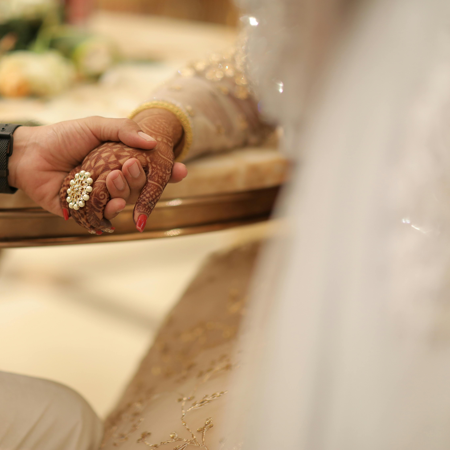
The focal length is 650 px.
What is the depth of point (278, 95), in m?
0.542
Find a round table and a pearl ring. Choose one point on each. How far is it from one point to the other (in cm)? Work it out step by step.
Round table: pixel (33, 225), depth ~ 69.4 cm
Pearl ring: pixel (79, 190), depth ~ 61.4 cm
Offset across the image ~ 6.5 cm
Depth offset = 69.4 - 61.4 = 8.0 cm
Distance = sqrt(offset across the image**2 + depth offset**2) = sqrt(6.5**2 + 8.0**2) = 10.3 cm
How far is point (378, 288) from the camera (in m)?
0.428
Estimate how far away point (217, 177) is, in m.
0.733
